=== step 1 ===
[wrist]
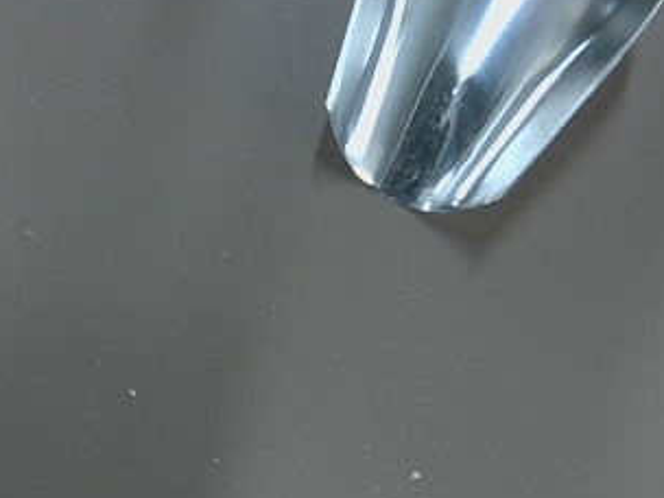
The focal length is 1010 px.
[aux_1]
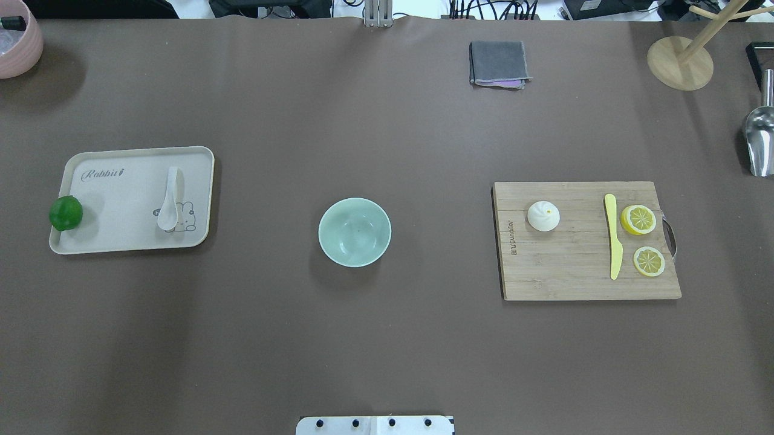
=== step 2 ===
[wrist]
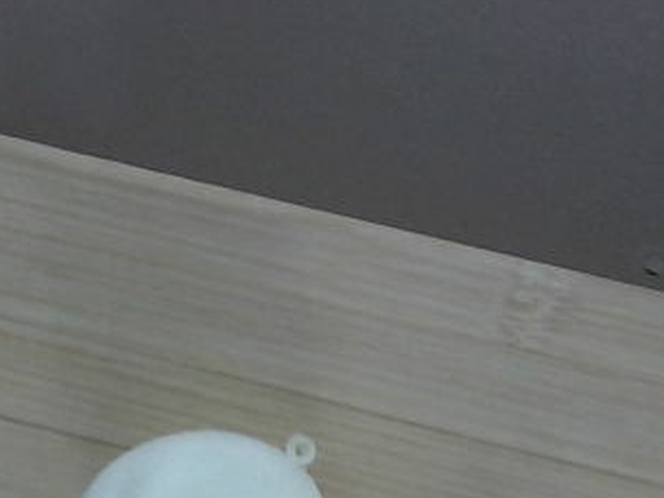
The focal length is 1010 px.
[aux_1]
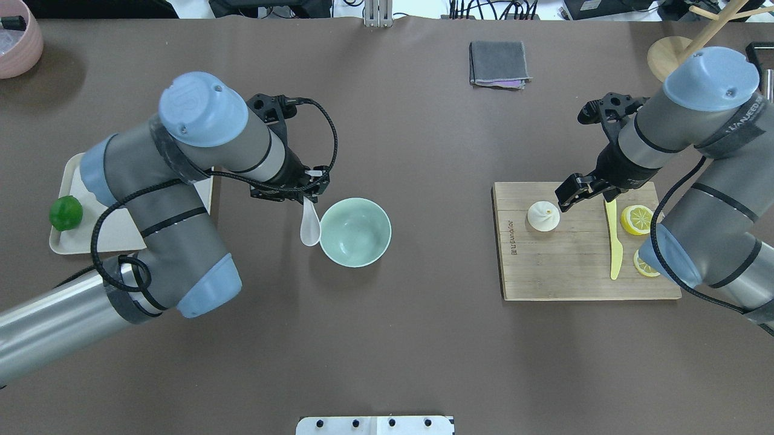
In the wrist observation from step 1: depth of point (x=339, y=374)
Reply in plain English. Point (x=339, y=374) has a depth from the camera of 35.6 centimeters.
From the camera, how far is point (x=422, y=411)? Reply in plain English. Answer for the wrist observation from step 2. Point (x=422, y=411) lies at roughly 23.1 centimeters from the camera.
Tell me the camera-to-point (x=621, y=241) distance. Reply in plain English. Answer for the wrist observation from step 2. Point (x=621, y=241) has a depth from the camera of 24.4 centimeters.
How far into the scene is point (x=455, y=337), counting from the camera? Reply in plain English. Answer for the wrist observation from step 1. The depth of point (x=455, y=337) is 35.9 centimeters.
